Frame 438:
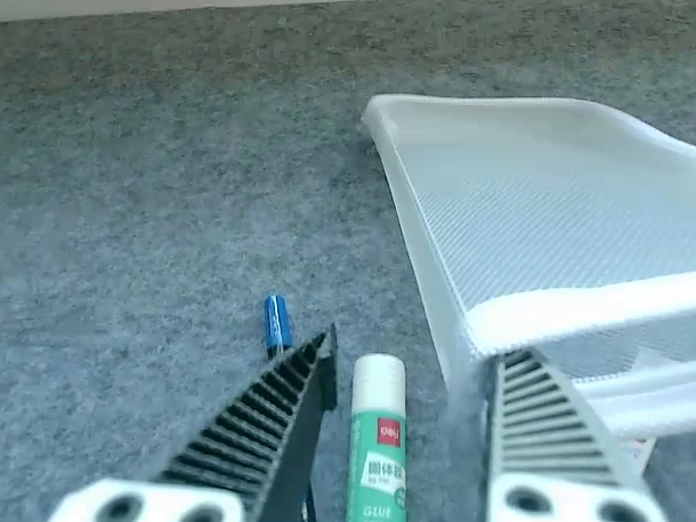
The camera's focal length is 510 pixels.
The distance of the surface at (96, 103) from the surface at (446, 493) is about 328 millimeters.
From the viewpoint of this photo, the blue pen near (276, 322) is 230 millimeters away.
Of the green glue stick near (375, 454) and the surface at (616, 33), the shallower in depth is the green glue stick near (375, 454).
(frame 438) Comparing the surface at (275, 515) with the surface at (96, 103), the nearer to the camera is the surface at (275, 515).
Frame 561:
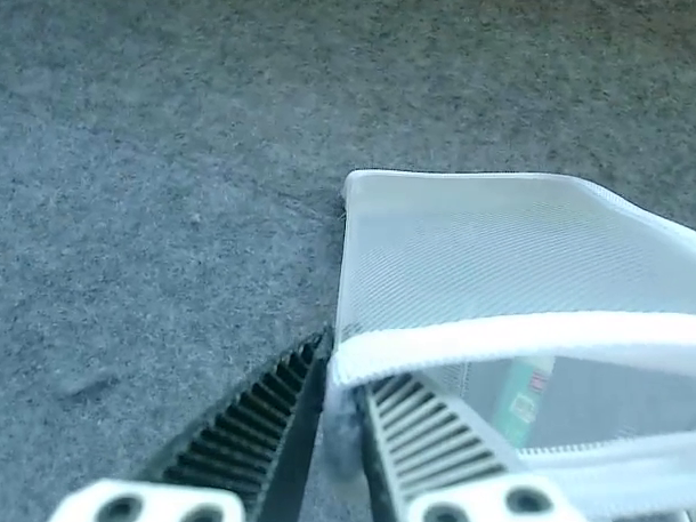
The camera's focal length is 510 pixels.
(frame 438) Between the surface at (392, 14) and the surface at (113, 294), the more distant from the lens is the surface at (392, 14).
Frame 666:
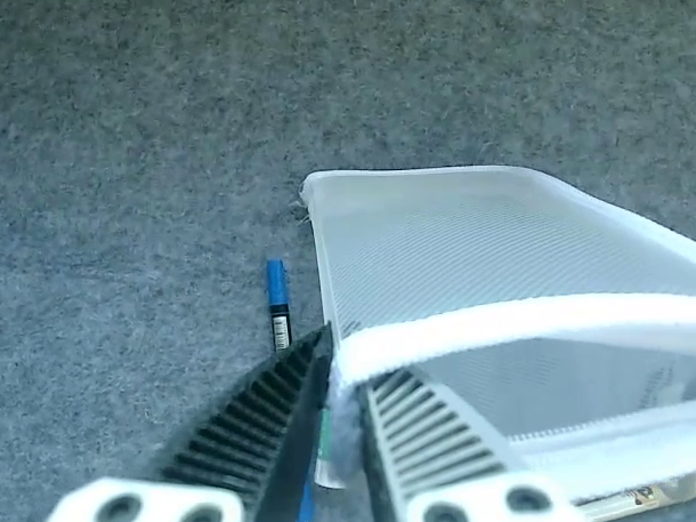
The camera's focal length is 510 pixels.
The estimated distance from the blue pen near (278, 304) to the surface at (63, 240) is 130 millimeters.
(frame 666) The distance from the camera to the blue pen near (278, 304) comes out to 284 millimeters.
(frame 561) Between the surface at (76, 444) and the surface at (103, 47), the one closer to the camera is the surface at (76, 444).
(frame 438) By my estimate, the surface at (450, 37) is 387 millimeters from the camera.
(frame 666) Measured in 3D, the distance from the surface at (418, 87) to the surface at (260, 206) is 118 millimeters.
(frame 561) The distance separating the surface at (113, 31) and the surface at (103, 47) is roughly 15 millimeters.
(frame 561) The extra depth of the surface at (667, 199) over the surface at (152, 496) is 227 millimeters.
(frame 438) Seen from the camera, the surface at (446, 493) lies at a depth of 186 millimeters.
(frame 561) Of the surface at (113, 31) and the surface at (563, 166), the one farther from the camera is the surface at (113, 31).
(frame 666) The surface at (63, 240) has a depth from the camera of 296 millimeters.
